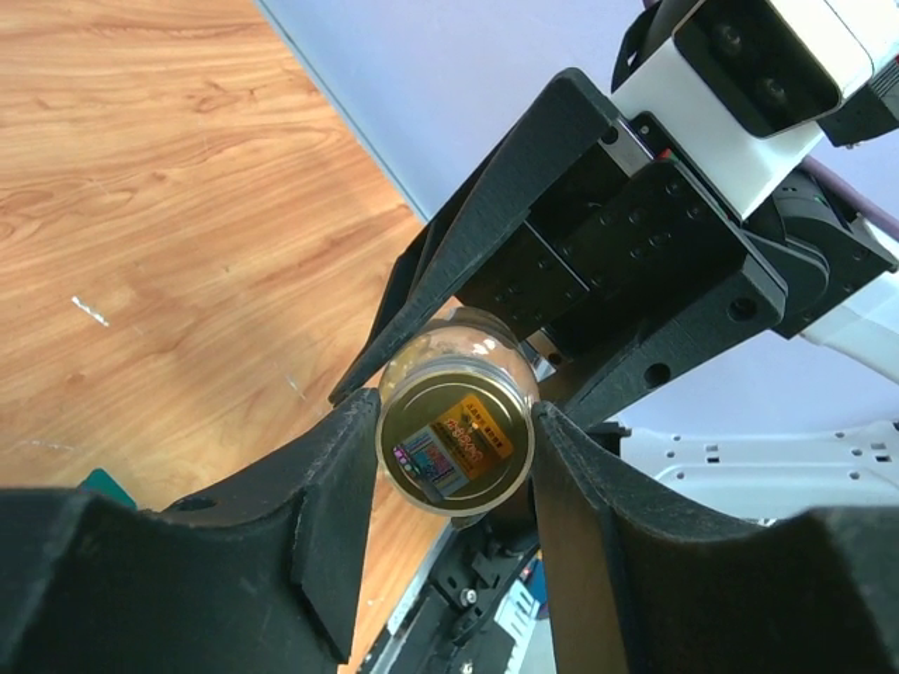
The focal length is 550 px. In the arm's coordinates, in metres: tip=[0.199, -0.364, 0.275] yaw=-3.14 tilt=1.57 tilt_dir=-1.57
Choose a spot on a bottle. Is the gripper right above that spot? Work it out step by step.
Bottle: at (454, 441)
Going straight down, the gripper lands at: (455, 410)
Error right in the image ≈ -0.004 m
Error up in the image ≈ -0.013 m
Image right, in the arm's axes = (cos(yaw), sin(yaw)) = (cos(-3.14), sin(-3.14)) = (-1.000, -0.002)
Image up, in the arm's axes = (-sin(yaw), cos(yaw)) = (0.002, -1.000)
Move = error right × image right + error up × image up = -0.004 × (-1.000, -0.002) + (-0.013) × (0.002, -1.000) = (0.004, 0.013) m
Target = tip + move = (0.199, -0.364) + (0.004, 0.013) = (0.203, -0.351) m
Length of the move = √(0.004² + 0.013²) = 0.014 m
Lined up (within 0.02 m)? 0.014 < 0.02, so yes
